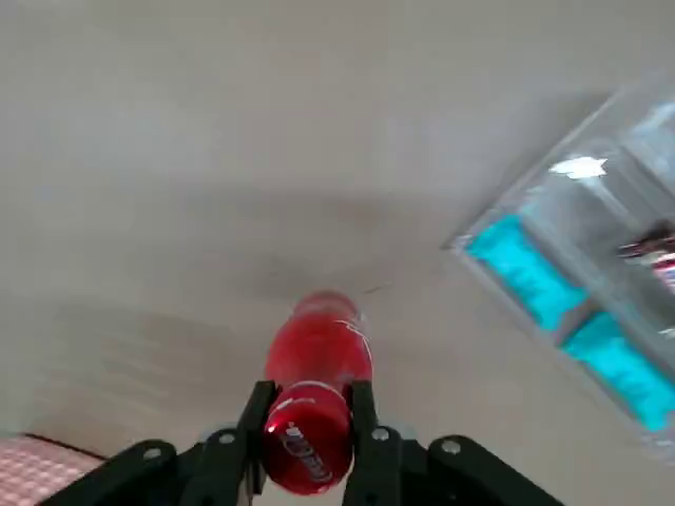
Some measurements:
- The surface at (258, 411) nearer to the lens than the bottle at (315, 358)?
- Yes.
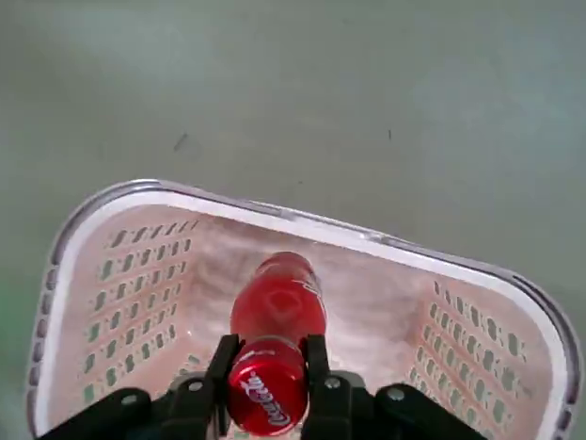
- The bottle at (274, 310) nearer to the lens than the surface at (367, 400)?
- No.
